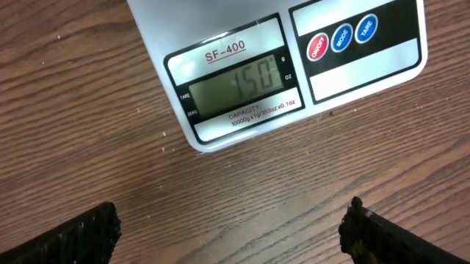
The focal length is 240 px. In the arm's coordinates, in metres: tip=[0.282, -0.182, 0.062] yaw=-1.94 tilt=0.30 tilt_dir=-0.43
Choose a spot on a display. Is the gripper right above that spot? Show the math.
Display: pixel (235, 83)
Spot straight below the gripper: (232, 166)
Error right in the picture ≈ 0.000 m
Error up in the picture ≈ 0.055 m
Picture right, in the arm's axes = (cos(yaw), sin(yaw)) = (cos(-1.94), sin(-1.94)) = (-0.361, -0.933)
Picture up, in the arm's axes = (-sin(yaw), cos(yaw)) = (0.933, -0.361)
Move = error right × picture right + error up × picture up = 0.000 × (-0.361, -0.933) + 0.055 × (0.933, -0.361) = (0.051, -0.020) m
Target = tip + move = (0.282, -0.182) + (0.051, -0.020) = (0.333, -0.202) m
Distance to move = √(0.051² + (-0.020)²) = 0.055 m
Lined up (within 0.02 m)? 0.055 ≥ 0.02, so no
